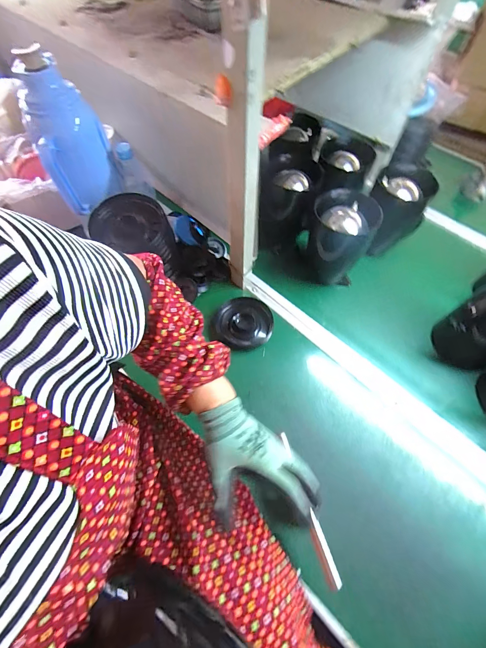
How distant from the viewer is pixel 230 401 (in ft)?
1.257

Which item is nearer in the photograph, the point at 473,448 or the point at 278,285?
the point at 473,448

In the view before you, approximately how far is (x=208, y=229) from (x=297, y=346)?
1.175 ft

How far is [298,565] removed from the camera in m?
0.439

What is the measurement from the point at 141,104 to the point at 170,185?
16.9 centimetres

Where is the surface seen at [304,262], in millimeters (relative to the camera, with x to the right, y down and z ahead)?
(148, -147, 702)

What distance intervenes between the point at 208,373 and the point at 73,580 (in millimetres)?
213

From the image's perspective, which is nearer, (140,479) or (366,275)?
(140,479)

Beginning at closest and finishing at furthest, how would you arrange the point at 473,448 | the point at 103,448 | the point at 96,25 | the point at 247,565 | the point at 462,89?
1. the point at 103,448
2. the point at 247,565
3. the point at 473,448
4. the point at 96,25
5. the point at 462,89

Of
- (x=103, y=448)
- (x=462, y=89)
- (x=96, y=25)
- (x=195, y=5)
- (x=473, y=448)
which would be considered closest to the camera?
(x=103, y=448)

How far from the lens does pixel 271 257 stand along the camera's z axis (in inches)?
28.66

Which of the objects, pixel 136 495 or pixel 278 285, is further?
pixel 278 285

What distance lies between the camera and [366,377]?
0.601 meters

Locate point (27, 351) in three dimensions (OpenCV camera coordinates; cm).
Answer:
(-13.6, 1.7, 18.5)

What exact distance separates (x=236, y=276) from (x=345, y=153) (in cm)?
39.0

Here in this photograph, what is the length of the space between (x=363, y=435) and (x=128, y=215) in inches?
23.99

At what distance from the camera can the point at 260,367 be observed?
0.602 meters

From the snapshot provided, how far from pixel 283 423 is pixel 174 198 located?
0.607 metres

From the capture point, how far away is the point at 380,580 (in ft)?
1.435

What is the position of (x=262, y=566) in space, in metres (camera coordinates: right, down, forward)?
(0.025, 0.305, 0.368)

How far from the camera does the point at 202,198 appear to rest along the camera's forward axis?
2.223 ft

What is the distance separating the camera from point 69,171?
566 mm

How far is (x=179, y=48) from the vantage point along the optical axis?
1.975 feet
